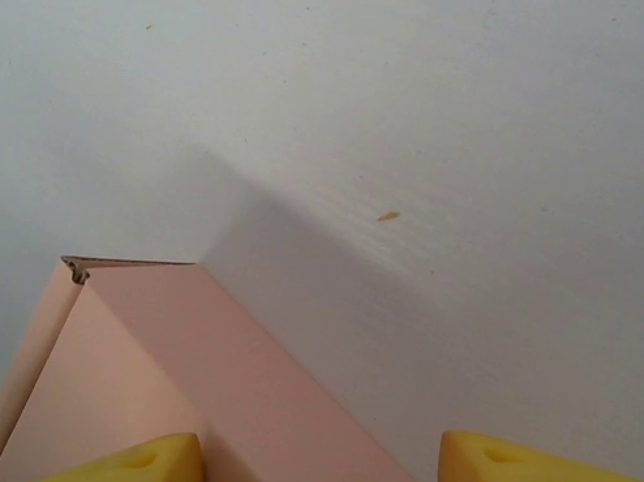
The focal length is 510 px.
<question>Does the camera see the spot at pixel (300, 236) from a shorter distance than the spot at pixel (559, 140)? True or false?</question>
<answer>false</answer>
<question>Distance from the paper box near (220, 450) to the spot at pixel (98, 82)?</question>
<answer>11.8cm</answer>
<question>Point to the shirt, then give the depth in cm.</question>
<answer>I can't see the shirt here.</answer>
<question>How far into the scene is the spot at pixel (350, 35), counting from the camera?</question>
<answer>11.5cm</answer>
